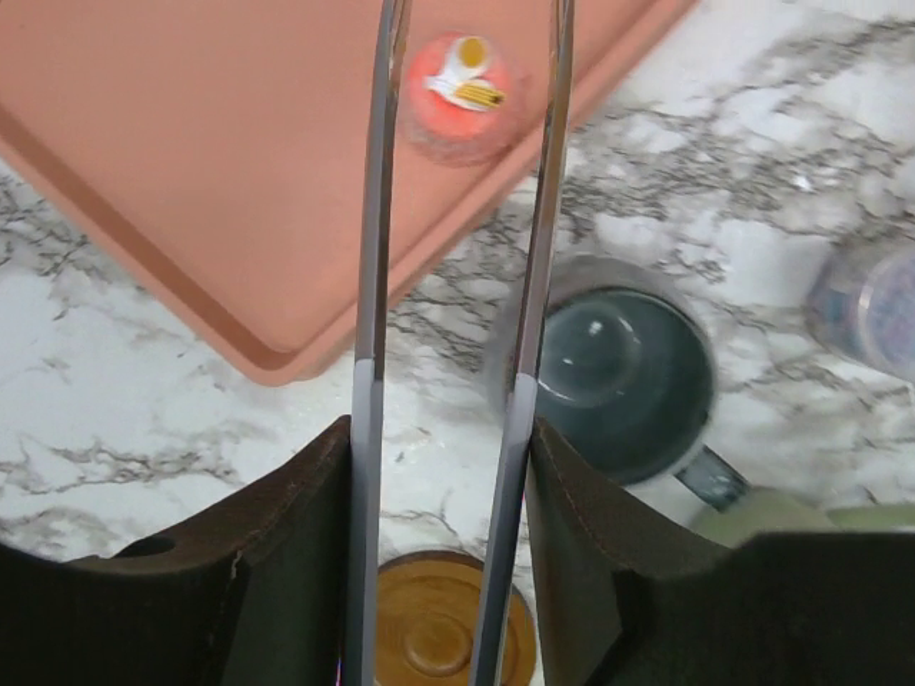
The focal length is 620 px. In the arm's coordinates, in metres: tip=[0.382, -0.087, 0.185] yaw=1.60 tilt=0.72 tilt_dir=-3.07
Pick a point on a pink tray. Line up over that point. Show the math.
Pink tray: at (170, 110)
Going straight down, the gripper lands at: (469, 338)
Error right in the picture ≈ -0.137 m
Error up in the picture ≈ 0.108 m
Picture right, in the arm's axes = (cos(yaw), sin(yaw)) = (cos(1.60), sin(1.60)) = (-0.029, 1.000)
Picture up, in the arm's axes = (-sin(yaw), cos(yaw)) = (-1.000, -0.029)
Move = error right · picture right + error up · picture up = -0.137 · (-0.029, 1.000) + 0.108 · (-1.000, -0.029) = (-0.104, -0.140) m
Goal = tip + move = (0.382, -0.087) + (-0.104, -0.140) = (0.278, -0.227) m
Length of the move = √((-0.104)² + (-0.140)²) = 0.174 m
Lined up before moving (within 0.02 m)? 0.174 ≥ 0.02, so no
